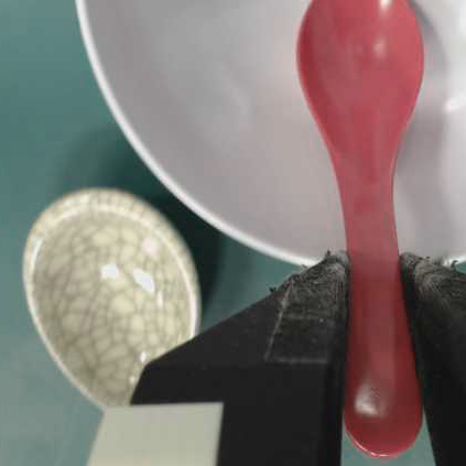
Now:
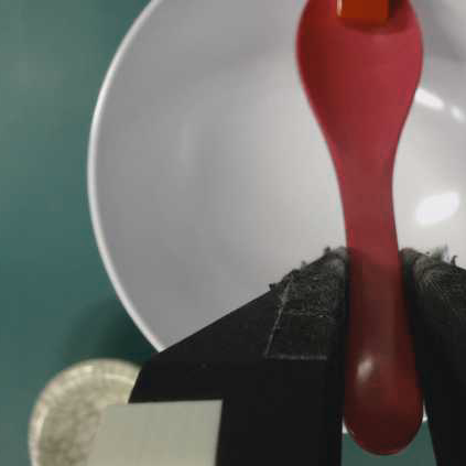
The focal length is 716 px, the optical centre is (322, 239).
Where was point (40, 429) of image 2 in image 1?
[34, 262]
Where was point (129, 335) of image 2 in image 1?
[129, 164]
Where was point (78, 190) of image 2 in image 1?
out of view
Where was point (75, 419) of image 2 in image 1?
[72, 254]
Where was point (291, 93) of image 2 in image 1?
out of view
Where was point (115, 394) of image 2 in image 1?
[114, 229]
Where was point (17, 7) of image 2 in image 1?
out of view
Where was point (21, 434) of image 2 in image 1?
[16, 267]
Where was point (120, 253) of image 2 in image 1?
[115, 62]
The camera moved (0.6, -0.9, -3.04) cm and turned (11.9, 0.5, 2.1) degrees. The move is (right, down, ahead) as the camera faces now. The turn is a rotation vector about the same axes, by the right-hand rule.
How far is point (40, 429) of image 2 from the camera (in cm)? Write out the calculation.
Same point in image 1: (34, 262)
Lens distortion: small
With the camera's turn undone = (34, 262) rotated by (-11.9, -0.5, -2.1) degrees = (22, 426)
Disparity in x = 22 - 40 = -18 px
Pixels from centre = 22 - 322 = -300 px
Depth = (focal length · move right - pixels from centre · move ahead) / disparity = (716 · 0.6 - (-300) · (-3.04)) / (-18) = (429.6 - 912) / (-18) = -482.4 / (-18) = 26.8 cm
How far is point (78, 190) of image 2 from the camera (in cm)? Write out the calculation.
Same point in image 1: out of view, so can't triangulate
Depth ≈ 28.2 cm
